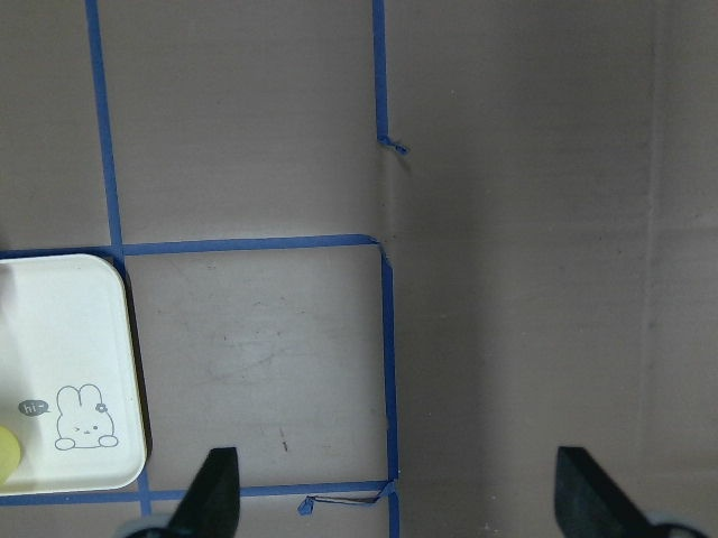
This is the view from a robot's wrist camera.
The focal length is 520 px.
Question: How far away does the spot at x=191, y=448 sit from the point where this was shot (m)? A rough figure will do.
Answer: 0.49m

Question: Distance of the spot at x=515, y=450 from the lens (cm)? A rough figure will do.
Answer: 50cm

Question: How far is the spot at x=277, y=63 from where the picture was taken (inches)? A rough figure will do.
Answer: 17in

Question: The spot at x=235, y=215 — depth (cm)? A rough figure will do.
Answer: 46cm

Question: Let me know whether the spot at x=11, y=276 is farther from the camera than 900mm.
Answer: nope

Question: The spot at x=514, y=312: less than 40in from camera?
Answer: yep

